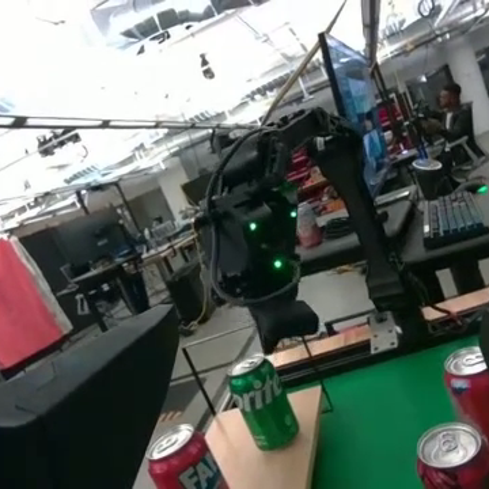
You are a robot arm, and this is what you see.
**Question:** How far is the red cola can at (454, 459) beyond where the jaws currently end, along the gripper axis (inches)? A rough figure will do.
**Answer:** Roughly 7 in.

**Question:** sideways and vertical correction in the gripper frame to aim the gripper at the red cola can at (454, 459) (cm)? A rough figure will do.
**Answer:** It's 12 cm right and 23 cm down in the gripper's frame.

